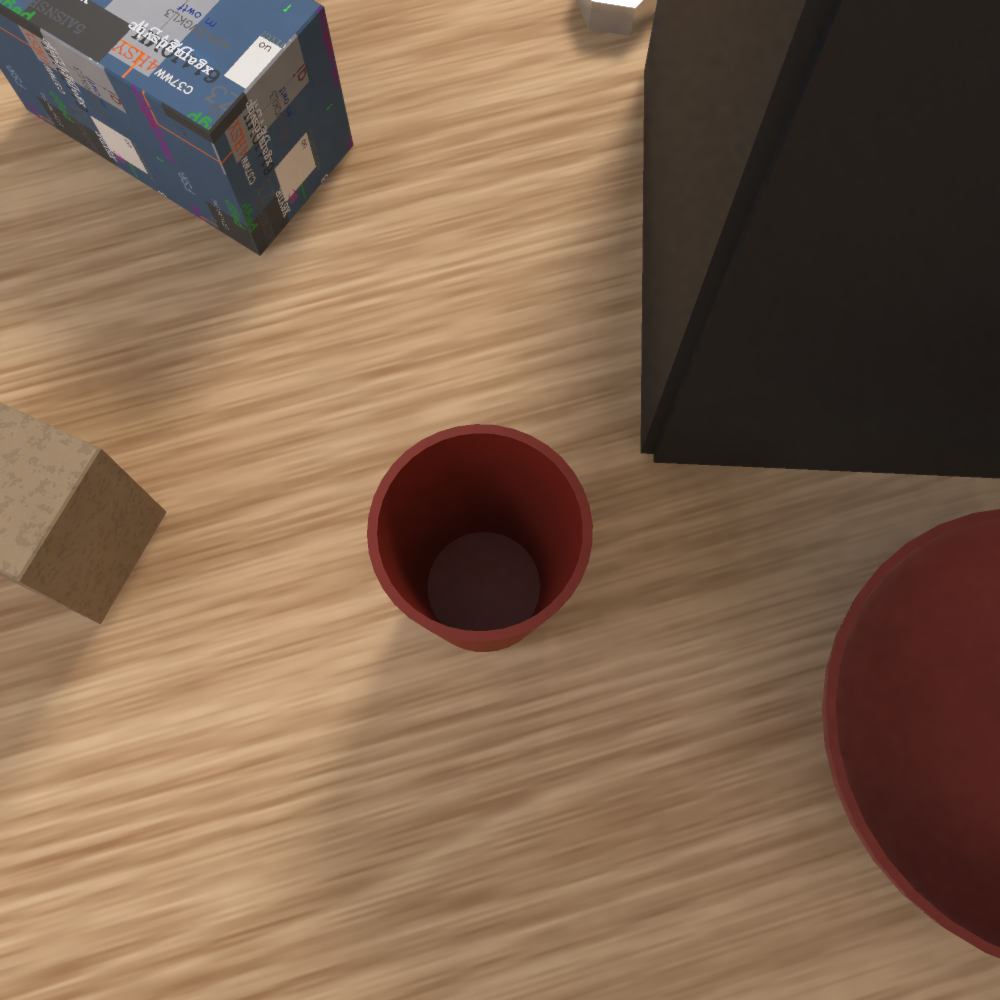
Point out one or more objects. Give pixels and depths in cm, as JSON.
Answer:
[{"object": "cup", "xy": [480, 535], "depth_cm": 39.3}]

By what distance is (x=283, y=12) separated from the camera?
37.1 cm

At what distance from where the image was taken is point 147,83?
0.362m

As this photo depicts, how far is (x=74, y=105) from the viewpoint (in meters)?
0.413

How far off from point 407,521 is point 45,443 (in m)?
0.116

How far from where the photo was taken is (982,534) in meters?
0.361

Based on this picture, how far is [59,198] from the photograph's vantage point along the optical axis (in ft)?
1.446

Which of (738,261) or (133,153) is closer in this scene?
(738,261)

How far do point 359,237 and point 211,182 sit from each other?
0.065 m

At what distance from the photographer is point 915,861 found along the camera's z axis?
346 mm

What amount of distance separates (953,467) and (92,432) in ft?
1.070

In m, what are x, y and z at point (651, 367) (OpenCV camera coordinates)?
(0.055, -0.048, 0.385)

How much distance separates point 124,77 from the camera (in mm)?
363

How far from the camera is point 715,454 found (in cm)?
39.4

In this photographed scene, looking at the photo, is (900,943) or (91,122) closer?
(900,943)

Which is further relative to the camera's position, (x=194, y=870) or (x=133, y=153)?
(x=133, y=153)

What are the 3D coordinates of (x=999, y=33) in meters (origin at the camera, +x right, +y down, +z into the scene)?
(0.088, -0.082, 0.187)

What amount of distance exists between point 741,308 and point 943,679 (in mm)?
173
